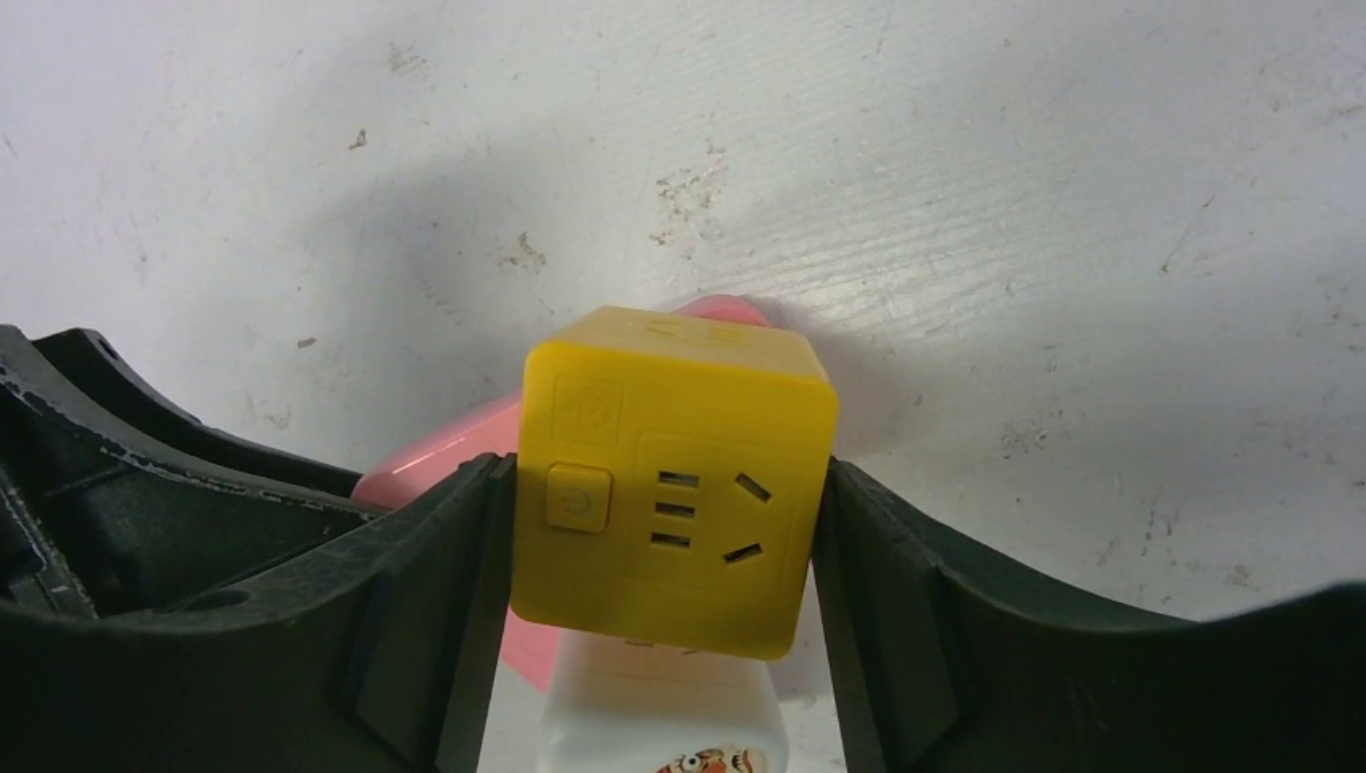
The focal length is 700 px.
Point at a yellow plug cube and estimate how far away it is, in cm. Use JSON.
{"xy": [680, 406], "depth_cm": 12.9}
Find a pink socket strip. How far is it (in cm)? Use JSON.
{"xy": [480, 434], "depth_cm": 20.1}
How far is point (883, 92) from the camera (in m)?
0.20
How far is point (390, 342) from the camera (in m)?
0.29
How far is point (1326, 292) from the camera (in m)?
0.17
